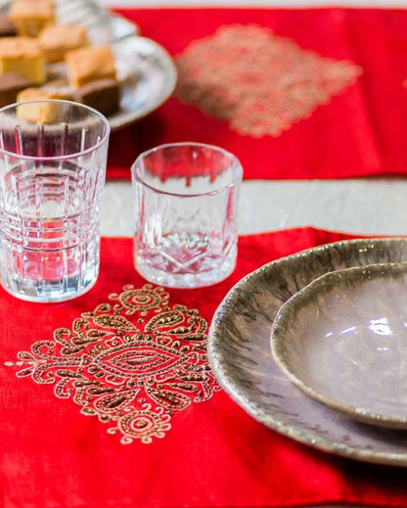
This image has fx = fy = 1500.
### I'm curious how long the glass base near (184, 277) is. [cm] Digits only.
6.7

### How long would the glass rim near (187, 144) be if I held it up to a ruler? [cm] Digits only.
8.1

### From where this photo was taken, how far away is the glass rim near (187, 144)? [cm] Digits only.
114.4

